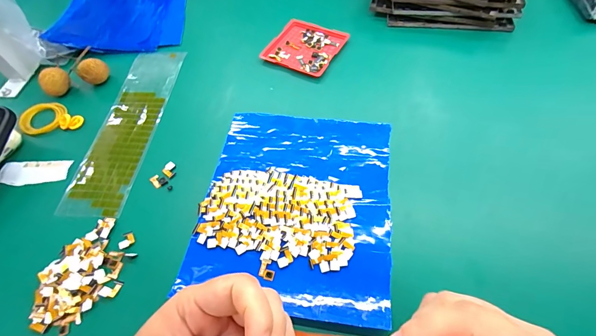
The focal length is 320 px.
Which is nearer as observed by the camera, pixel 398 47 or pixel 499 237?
pixel 499 237

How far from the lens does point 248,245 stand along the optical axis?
1.035 feet

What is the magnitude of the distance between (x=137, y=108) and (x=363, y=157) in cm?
30.7

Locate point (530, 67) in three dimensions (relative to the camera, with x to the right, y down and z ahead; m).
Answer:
(0.315, -0.135, 0.436)

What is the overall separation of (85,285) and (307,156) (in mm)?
254

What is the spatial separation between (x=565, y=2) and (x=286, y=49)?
440mm

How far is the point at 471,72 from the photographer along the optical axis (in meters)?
0.433

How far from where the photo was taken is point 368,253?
306 mm

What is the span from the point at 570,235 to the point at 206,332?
340mm

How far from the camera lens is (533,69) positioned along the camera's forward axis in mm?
435

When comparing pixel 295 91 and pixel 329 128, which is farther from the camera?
pixel 295 91

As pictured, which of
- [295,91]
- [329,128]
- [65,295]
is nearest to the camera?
[65,295]

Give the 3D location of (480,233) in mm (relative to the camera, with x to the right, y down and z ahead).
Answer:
(176, 63, 312)

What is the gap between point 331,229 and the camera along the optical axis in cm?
31.8

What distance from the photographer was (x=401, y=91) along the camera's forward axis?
16.43 inches

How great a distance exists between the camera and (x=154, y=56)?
490 mm

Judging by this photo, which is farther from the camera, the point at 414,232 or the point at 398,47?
the point at 398,47

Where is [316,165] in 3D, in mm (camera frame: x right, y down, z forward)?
(21, -3, 366)

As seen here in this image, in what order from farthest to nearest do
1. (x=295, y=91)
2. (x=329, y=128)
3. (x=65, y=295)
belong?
1. (x=295, y=91)
2. (x=329, y=128)
3. (x=65, y=295)

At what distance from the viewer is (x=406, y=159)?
361 millimetres

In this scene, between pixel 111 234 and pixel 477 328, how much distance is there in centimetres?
33.0

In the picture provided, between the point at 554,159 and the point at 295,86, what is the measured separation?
12.45 inches

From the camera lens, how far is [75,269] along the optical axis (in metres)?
0.306
